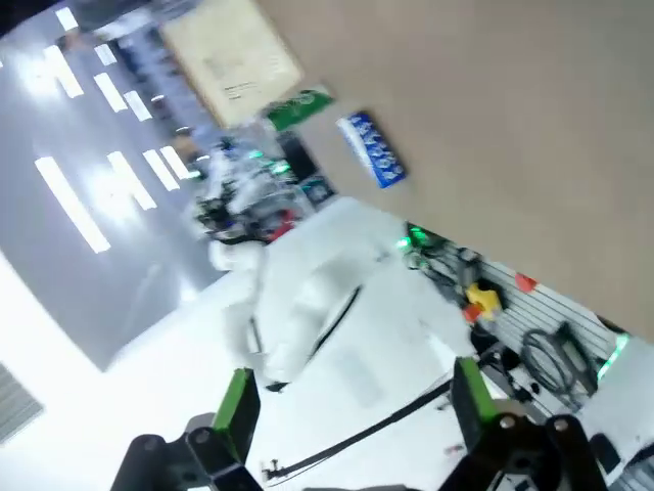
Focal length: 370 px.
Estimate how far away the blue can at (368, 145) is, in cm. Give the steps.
Physical size ≈ 13.3 cm
Edges: (349, 115), (393, 182)
Apparent size = √((393 − 349)² + (182 − 115)²) = 80 px
Depth = focal length × physical size ÷ apparent size = 370 × 13.3 ÷ 80 = 61.5 cm
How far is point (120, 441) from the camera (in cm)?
201.1
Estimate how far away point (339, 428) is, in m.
2.49
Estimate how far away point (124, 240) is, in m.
3.26
